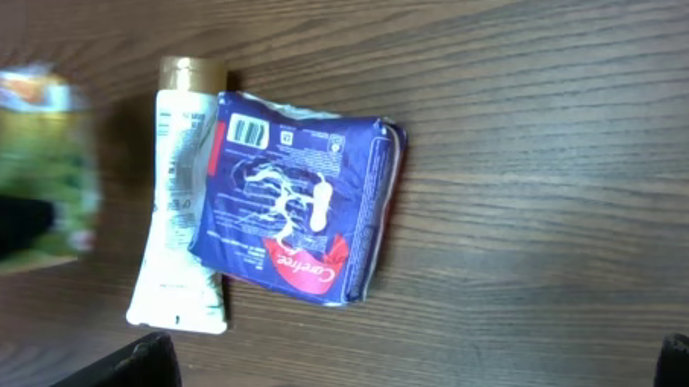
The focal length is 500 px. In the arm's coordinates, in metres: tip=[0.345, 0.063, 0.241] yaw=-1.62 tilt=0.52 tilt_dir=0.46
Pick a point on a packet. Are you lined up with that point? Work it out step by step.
Packet: pixel (41, 156)
Going straight down, the gripper lands at: (514, 239)
Error right in the image ≈ -0.307 m
Error up in the image ≈ 0.055 m
Image right, in the arm's axes = (cos(yaw), sin(yaw)) = (cos(-1.62), sin(-1.62)) = (-0.049, -0.999)
Image up, in the arm's axes = (-sin(yaw), cos(yaw)) = (0.999, -0.049)
Move = error right × image right + error up × image up = -0.307 × (-0.049, -0.999) + 0.055 × (0.999, -0.049) = (0.070, 0.304) m
New position = tip + move = (0.345, 0.063) + (0.070, 0.304) = (0.415, 0.367) m
Length of the move = √(0.070² + 0.304²) = 0.312 m
Lined up (within 0.02 m)? 0.312 ≥ 0.02, so no
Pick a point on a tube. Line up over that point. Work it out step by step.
Tube: pixel (177, 300)
Going straight down, the gripper lands at: (514, 239)
Error right in the image ≈ -0.253 m
Error up in the image ≈ -0.053 m
Image right, in the arm's axes = (cos(yaw), sin(yaw)) = (cos(-1.62), sin(-1.62)) = (-0.049, -0.999)
Image up, in the arm's axes = (-sin(yaw), cos(yaw)) = (0.999, -0.049)
Move = error right × image right + error up × image up = -0.253 × (-0.049, -0.999) + (-0.053) × (0.999, -0.049) = (-0.041, 0.255) m
New position = tip + move = (0.345, 0.063) + (-0.041, 0.255) = (0.304, 0.318) m
Length of the move = √((-0.041)² + 0.255²) = 0.258 m
Lined up before moving (within 0.02 m)? 0.258 ≥ 0.02, so no
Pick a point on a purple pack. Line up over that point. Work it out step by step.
Purple pack: pixel (304, 165)
Going straight down, the gripper lands at: (514, 239)
Error right in the image ≈ -0.130 m
Error up in the image ≈ 0.050 m
Image right, in the arm's axes = (cos(yaw), sin(yaw)) = (cos(-1.62), sin(-1.62)) = (-0.049, -0.999)
Image up, in the arm's axes = (-sin(yaw), cos(yaw)) = (0.999, -0.049)
Move = error right × image right + error up × image up = -0.130 × (-0.049, -0.999) + 0.050 × (0.999, -0.049) = (0.056, 0.127) m
New position = tip + move = (0.345, 0.063) + (0.056, 0.127) = (0.401, 0.190) m
Length of the move = √(0.056² + 0.127²) = 0.139 m
Lined up before moving (within 0.02 m)? 0.139 ≥ 0.02, so no
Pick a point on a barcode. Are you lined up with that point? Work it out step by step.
Barcode: pixel (247, 133)
Going straight down, the gripper lands at: (514, 239)
Error right in the image ≈ -0.174 m
Error up in the image ≈ 0.072 m
Image right, in the arm's axes = (cos(yaw), sin(yaw)) = (cos(-1.62), sin(-1.62)) = (-0.049, -0.999)
Image up, in the arm's axes = (-sin(yaw), cos(yaw)) = (0.999, -0.049)
Move = error right × image right + error up × image up = -0.174 × (-0.049, -0.999) + 0.072 × (0.999, -0.049) = (0.080, 0.170) m
New position = tip + move = (0.345, 0.063) + (0.080, 0.170) = (0.425, 0.233) m
Length of the move = √(0.080² + 0.170²) = 0.188 m
Lined up (within 0.02 m)? 0.188 ≥ 0.02, so no
